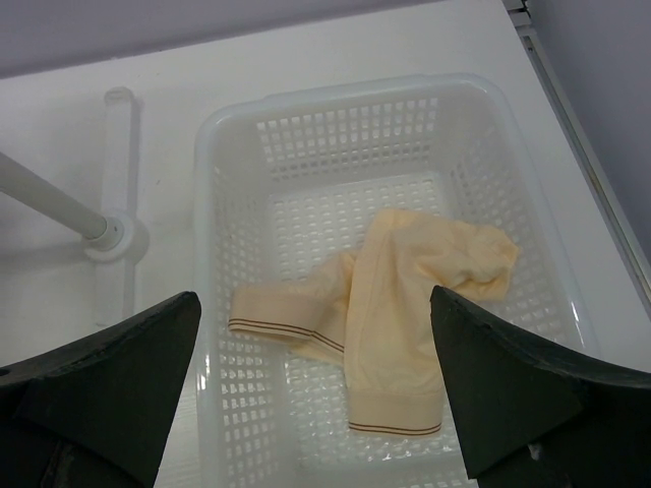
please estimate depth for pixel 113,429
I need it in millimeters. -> 90
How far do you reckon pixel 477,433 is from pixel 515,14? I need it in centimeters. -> 57.1
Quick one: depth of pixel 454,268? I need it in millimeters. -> 321
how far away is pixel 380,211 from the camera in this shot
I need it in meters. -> 0.387
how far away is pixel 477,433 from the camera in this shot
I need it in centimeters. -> 10.4
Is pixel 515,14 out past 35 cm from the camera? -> Yes
